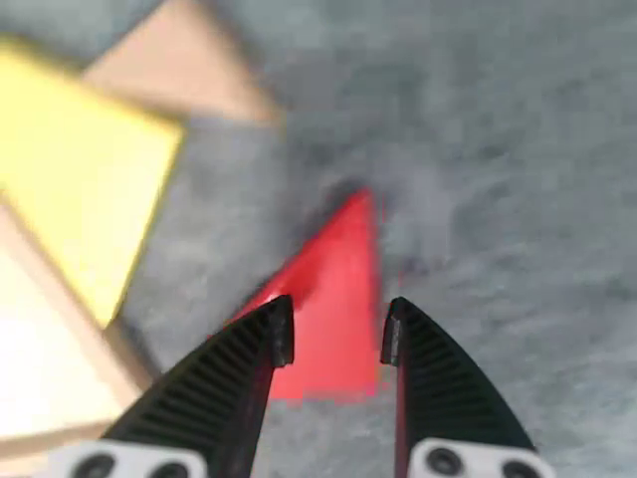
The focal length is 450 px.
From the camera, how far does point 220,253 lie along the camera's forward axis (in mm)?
133

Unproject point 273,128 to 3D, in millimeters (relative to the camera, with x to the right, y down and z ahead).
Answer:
(-14, -29, 116)

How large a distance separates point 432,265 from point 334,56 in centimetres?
6.4

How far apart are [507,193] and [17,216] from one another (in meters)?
0.133

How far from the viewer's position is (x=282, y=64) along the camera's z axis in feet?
0.357

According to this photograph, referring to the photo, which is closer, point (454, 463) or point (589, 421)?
point (454, 463)

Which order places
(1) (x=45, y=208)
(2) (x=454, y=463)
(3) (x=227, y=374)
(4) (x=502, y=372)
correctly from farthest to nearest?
(4) (x=502, y=372), (1) (x=45, y=208), (3) (x=227, y=374), (2) (x=454, y=463)

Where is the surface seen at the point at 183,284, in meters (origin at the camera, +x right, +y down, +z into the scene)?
(-0.044, 0.014, 0.138)

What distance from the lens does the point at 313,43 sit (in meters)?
0.106

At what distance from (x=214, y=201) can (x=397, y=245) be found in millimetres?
53

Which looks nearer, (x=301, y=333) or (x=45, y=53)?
(x=45, y=53)

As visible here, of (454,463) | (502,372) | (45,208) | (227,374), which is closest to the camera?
(454,463)

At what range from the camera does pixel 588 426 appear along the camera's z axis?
0.522ft

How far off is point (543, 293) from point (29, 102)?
0.148 meters

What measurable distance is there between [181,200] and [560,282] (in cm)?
11.2

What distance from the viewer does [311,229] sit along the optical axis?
12.8 cm

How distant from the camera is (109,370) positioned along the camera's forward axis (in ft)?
0.469

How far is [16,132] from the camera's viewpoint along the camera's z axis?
113 millimetres

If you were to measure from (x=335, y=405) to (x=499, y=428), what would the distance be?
8.4cm

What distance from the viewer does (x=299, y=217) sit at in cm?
12.7

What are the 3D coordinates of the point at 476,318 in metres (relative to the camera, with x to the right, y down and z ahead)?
(0.046, 0.024, 0.140)

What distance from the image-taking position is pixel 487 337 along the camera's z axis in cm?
14.3

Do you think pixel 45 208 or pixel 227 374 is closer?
pixel 227 374
